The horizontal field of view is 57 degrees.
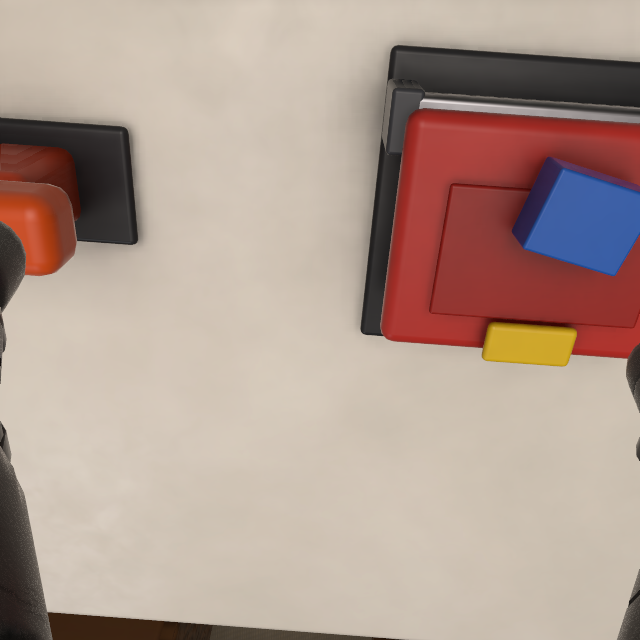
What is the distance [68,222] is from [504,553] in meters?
0.528

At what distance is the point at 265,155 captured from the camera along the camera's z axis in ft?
1.417

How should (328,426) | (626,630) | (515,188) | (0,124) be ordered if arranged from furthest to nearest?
(328,426) > (0,124) > (515,188) > (626,630)

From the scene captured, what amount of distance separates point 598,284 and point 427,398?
0.191 meters

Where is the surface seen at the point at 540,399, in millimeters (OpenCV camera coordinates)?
(195, 70, 524)

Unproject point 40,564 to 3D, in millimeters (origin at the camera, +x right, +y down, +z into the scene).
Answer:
(-310, 271, 656)

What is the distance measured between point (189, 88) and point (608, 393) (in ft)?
1.394

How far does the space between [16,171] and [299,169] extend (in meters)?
0.187

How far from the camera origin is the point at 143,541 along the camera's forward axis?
2.073ft

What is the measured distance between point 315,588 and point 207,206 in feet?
1.455

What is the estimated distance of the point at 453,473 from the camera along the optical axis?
0.569m

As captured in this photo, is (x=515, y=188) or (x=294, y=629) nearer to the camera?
(x=515, y=188)

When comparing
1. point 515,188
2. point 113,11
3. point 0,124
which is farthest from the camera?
point 0,124

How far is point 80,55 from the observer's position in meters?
0.405

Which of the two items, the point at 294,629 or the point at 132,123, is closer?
the point at 132,123

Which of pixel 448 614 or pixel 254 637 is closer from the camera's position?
pixel 448 614

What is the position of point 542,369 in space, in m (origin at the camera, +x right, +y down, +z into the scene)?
(0.192, 0.043, 0.509)

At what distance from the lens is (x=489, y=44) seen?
39.1 centimetres

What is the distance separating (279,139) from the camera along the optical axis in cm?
42.6

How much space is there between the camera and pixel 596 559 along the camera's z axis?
2.025 ft

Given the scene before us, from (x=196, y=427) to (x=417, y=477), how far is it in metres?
0.218

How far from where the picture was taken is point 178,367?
524 mm

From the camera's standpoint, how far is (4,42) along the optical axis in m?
0.403
